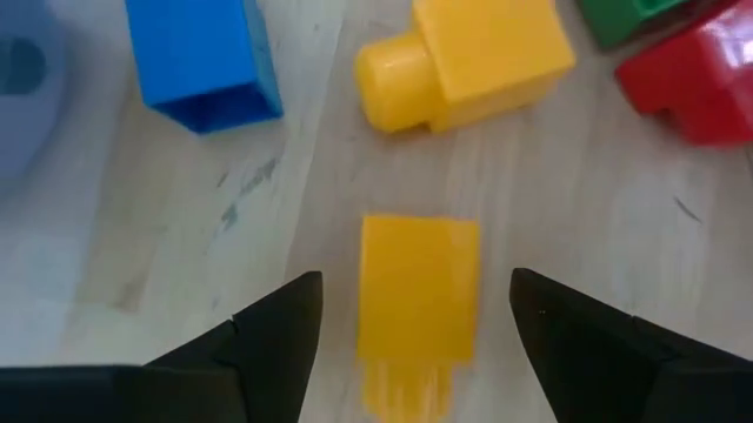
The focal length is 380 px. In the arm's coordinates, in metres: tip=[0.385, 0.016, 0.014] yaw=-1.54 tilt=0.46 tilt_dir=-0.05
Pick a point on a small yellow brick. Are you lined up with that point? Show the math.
Small yellow brick: at (418, 297)
Spot straight below the gripper: (414, 281)
Error right in the image: about -0.001 m
Error up in the image: about -0.004 m
Image right, in the arm's axes = (cos(yaw), sin(yaw)) = (cos(-1.54), sin(-1.54)) = (0.031, -1.000)
Image up, in the arm's axes = (-sin(yaw), cos(yaw)) = (1.000, 0.031)
Move = error right * image right + error up * image up = -0.001 * (0.031, -1.000) + (-0.004) * (1.000, 0.031) = (-0.004, 0.001) m
Goal = tip + move = (0.385, 0.016) + (-0.004, 0.001) = (0.381, 0.017) m
Distance to move = sqrt((-0.004)^2 + 0.001^2) = 0.004 m
Lined up (within 0.02 m)? 0.004 < 0.02, so yes
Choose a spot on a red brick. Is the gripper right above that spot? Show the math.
Red brick: at (694, 82)
Spot straight below the gripper: (414, 281)
Error right in the image: about 0.080 m
Error up in the image: about 0.057 m
Image right, in the arm's axes = (cos(yaw), sin(yaw)) = (cos(-1.54), sin(-1.54)) = (0.031, -1.000)
Image up, in the arm's axes = (-sin(yaw), cos(yaw)) = (1.000, 0.031)
Move = error right * image right + error up * image up = 0.080 * (0.031, -1.000) + 0.057 * (1.000, 0.031) = (0.059, -0.078) m
Goal = tip + move = (0.385, 0.016) + (0.059, -0.078) = (0.444, -0.062) m
Distance to move = sqrt(0.059^2 + (-0.078)^2) = 0.098 m
Lined up (within 0.02 m)? 0.098 >= 0.02, so no
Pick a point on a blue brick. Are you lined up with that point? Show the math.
Blue brick: at (202, 59)
Spot straight below the gripper: (414, 281)
Error right in the image: about -0.056 m
Error up in the image: about 0.058 m
Image right, in the arm's axes = (cos(yaw), sin(yaw)) = (cos(-1.54), sin(-1.54)) = (0.031, -1.000)
Image up, in the arm's axes = (-sin(yaw), cos(yaw)) = (1.000, 0.031)
Move = error right * image right + error up * image up = -0.056 * (0.031, -1.000) + 0.058 * (1.000, 0.031) = (0.056, 0.058) m
Goal = tip + move = (0.385, 0.016) + (0.056, 0.058) = (0.441, 0.074) m
Distance to move = sqrt(0.056^2 + 0.058^2) = 0.081 m
Lined up (within 0.02 m)? 0.081 >= 0.02, so no
